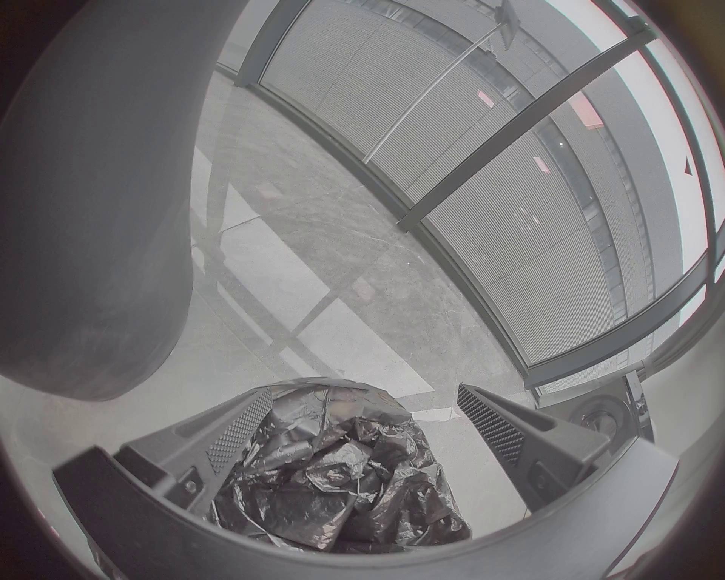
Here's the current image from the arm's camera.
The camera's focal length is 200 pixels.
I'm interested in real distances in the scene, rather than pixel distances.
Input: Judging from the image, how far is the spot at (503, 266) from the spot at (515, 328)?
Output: About 0.49 m
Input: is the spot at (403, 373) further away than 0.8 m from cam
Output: Nope
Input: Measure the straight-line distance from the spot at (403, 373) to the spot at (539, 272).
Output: About 1.00 m
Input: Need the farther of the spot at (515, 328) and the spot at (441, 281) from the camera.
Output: The spot at (515, 328)
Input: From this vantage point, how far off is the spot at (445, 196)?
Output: About 0.79 m
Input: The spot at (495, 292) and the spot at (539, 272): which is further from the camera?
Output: The spot at (495, 292)
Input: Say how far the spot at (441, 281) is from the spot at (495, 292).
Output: About 0.42 m
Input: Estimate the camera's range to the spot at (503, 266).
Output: About 0.94 m
